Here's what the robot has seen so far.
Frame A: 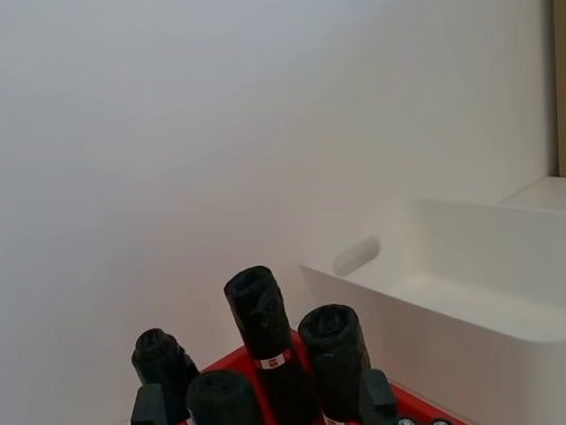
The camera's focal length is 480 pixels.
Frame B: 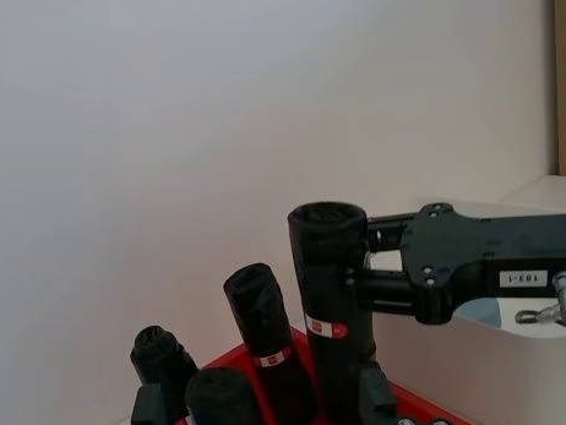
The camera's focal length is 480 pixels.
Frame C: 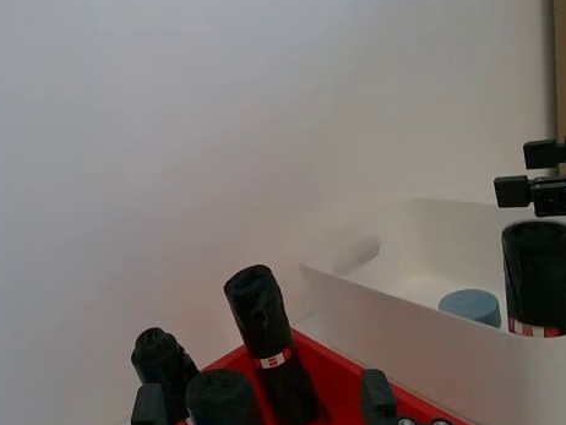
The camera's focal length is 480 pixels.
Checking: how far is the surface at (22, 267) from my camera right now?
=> approx. 0.439 m
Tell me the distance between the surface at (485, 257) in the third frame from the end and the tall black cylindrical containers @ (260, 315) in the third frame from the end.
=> approx. 0.304 m
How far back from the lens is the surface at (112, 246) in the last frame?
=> approx. 0.485 m
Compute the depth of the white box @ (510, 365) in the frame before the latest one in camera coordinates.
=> approx. 0.346 m
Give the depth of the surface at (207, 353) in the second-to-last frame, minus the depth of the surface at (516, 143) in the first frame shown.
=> -0.262 m
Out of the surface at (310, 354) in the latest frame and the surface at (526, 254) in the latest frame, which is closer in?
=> the surface at (526, 254) in the latest frame
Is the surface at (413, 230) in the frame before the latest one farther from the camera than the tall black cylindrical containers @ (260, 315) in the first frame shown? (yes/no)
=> no
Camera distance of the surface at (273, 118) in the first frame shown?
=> approx. 0.571 m
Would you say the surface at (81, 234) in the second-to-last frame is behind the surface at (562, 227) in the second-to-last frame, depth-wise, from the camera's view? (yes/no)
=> yes
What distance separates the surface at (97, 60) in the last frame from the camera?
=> approx. 0.455 m
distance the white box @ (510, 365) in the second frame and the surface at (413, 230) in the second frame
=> approx. 0.146 m
